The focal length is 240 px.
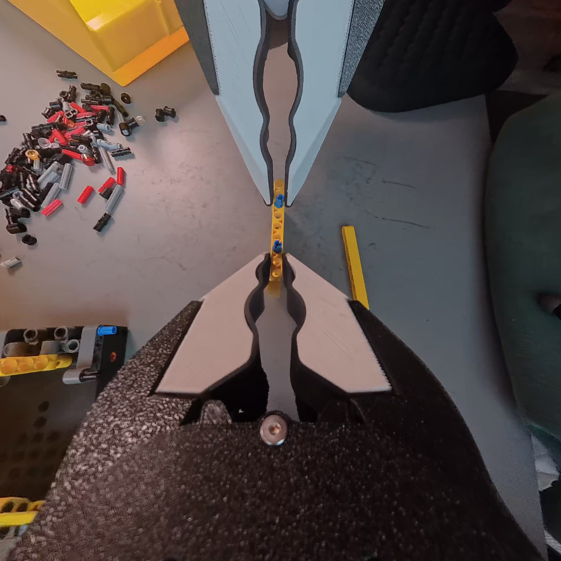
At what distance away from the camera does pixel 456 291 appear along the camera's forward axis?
0.189 m

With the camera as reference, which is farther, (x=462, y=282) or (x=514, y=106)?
(x=514, y=106)

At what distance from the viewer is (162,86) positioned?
0.228 meters

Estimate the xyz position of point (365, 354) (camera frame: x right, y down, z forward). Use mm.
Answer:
(27, 23, 74)

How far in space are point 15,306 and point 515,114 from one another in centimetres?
43.4

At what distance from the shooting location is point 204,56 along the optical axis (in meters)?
0.112

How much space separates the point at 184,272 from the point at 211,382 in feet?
0.442

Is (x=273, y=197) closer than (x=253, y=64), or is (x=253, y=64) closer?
(x=253, y=64)

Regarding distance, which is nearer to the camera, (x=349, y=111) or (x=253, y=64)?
(x=253, y=64)

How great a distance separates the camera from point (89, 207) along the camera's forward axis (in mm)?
193

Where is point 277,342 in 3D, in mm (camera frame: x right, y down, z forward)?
(-2, 45, 173)

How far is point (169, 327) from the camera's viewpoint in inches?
3.29

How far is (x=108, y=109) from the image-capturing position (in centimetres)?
21.3

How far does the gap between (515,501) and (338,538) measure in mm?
211

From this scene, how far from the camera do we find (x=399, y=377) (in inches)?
2.66

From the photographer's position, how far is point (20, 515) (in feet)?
0.321

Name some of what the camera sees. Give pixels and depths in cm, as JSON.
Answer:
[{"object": "grey worktop", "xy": [181, 243], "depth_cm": 18.9}]

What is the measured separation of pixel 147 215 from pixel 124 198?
2.6cm
